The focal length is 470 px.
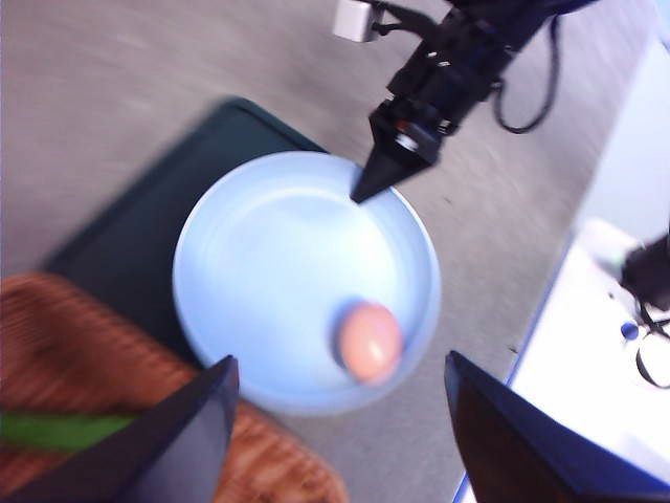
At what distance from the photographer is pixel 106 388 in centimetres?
36.3

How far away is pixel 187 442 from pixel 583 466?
0.225 ft

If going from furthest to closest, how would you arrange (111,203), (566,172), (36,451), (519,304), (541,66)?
(541,66), (566,172), (519,304), (111,203), (36,451)

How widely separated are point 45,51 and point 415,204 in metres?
0.42

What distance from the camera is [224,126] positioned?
0.50 metres

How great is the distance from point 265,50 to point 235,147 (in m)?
0.15

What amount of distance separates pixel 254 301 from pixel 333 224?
0.09 metres

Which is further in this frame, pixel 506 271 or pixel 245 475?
pixel 506 271

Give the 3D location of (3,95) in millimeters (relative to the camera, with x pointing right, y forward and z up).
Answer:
(-343, 473, 154)

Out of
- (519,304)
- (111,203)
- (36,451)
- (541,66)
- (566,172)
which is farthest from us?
(541,66)

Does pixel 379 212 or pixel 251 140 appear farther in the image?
pixel 251 140

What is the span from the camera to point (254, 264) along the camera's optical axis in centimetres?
36.5

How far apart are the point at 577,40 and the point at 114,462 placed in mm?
767

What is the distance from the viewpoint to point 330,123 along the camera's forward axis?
531 millimetres

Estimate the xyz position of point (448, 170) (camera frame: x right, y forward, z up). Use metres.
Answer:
(0.112, 0.534, 0.090)

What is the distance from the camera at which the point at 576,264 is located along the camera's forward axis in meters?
0.51

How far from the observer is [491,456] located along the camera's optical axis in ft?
0.31

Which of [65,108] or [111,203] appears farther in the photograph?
[65,108]

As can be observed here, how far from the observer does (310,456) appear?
323 millimetres

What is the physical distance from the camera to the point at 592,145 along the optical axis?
0.59m

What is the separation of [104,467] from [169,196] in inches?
16.08

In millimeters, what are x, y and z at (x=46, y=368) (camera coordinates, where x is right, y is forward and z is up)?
(-231, 365, -90)

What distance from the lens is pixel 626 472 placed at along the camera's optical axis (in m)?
0.07
